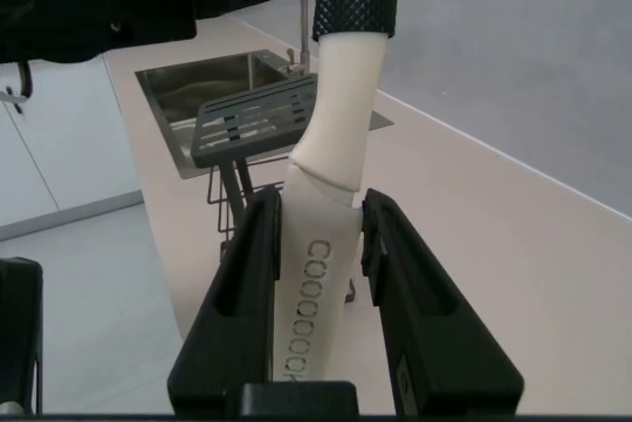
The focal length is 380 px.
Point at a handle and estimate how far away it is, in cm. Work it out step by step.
Position in the image: (365, 19)
Edges: (314, 21), (395, 21)
Apparent size = 395 - 314 = 81 px
Real size ≈ 2.1 cm
Distance from the camera = focal length * real size / apparent size = 380 * 2.1 / 81 = 9.9 cm
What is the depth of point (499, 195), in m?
0.474
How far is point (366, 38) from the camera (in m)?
0.100
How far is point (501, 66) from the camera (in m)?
0.621
